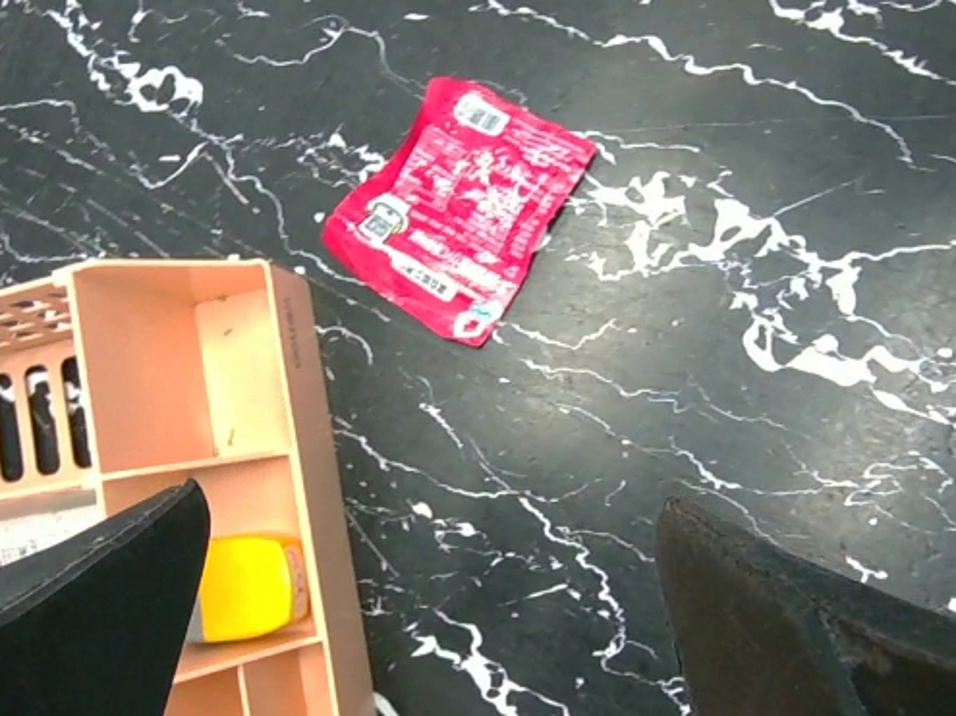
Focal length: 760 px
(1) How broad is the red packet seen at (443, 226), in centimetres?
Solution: Close to 7.7 centimetres.
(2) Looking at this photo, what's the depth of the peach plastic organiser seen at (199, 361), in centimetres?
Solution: It's about 36.9 centimetres away.
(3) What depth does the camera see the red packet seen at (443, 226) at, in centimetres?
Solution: Around 33.7 centimetres.
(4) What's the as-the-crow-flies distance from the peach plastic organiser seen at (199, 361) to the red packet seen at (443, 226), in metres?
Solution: Around 0.135 metres.
